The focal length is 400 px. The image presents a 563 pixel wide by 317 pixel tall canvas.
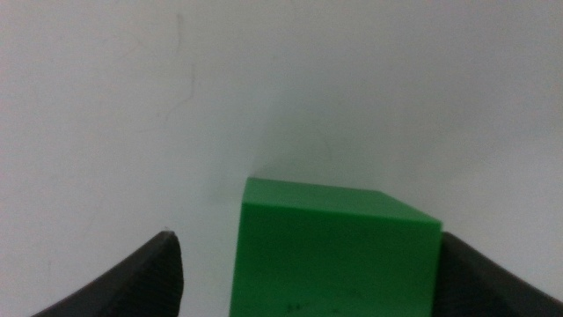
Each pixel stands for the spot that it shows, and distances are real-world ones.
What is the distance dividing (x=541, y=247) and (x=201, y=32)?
0.509 ft

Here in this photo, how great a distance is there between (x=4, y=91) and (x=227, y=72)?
77 mm

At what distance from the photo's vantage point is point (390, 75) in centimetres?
14.9

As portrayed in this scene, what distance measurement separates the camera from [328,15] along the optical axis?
0.474 ft

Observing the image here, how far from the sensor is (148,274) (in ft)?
0.304

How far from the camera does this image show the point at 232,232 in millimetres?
148

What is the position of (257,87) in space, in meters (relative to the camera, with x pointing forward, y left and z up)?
(0.144, 0.009, 0.025)

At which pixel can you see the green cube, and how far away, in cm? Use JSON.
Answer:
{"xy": [334, 251], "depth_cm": 10.1}

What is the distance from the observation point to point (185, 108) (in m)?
0.142

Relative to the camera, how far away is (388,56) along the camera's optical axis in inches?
5.83

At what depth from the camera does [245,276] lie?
10.0 cm

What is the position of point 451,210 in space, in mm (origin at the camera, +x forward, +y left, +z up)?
(155, -66, -20)

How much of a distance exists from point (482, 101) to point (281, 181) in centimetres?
8.2

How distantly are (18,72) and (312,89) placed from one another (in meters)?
0.103

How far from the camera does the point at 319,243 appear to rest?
0.330ft
